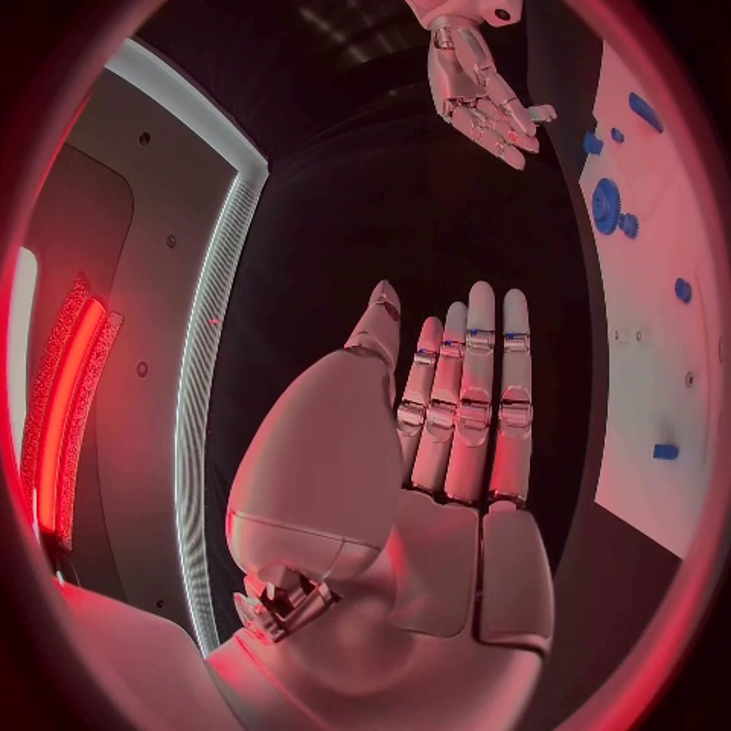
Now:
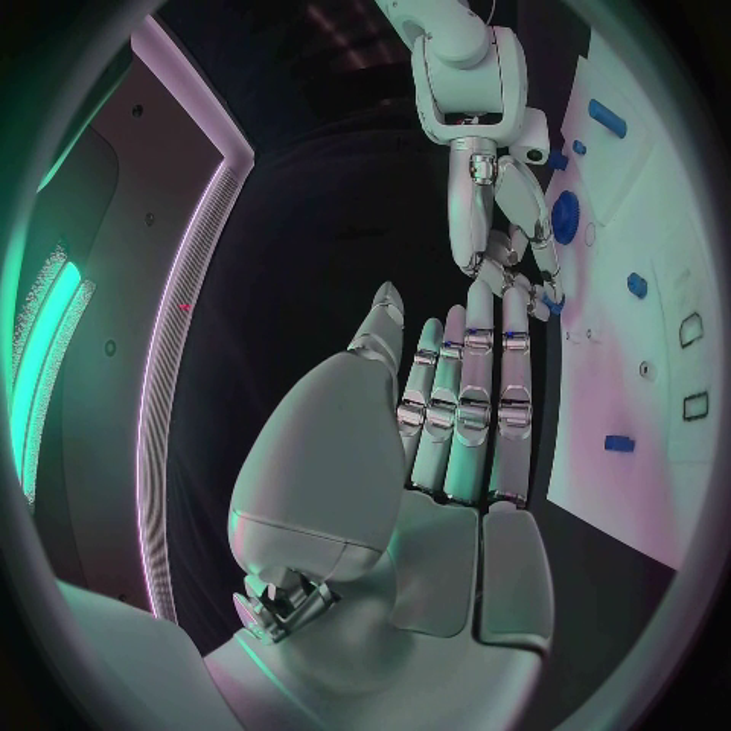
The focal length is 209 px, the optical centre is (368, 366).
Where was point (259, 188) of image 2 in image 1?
[277, 195]
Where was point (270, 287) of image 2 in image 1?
[298, 294]
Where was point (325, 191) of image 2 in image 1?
[345, 190]
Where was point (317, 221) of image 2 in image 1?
[341, 223]
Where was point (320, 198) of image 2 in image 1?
[341, 199]
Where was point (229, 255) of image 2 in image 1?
[253, 265]
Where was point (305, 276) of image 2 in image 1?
[334, 280]
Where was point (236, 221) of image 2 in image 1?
[257, 231]
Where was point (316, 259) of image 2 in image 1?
[343, 262]
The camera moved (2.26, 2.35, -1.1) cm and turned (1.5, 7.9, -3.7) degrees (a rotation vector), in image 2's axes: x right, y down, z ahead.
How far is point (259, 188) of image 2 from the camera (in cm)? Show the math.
Same point in image 1: (277, 195)
Lens distortion: too large to triangulate
Depth ≈ 97.9 cm
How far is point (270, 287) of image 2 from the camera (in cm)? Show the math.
Same point in image 1: (298, 294)
Lens distortion: too large to triangulate
Depth ≈ 71.1 cm
